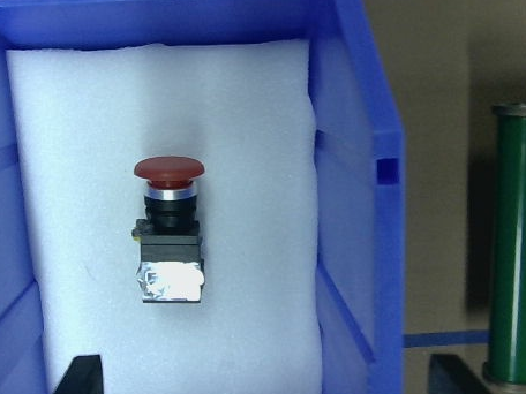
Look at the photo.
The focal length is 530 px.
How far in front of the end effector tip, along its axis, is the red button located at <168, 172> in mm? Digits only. 120
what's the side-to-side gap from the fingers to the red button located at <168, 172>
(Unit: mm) left by 44
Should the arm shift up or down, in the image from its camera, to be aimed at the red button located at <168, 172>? up
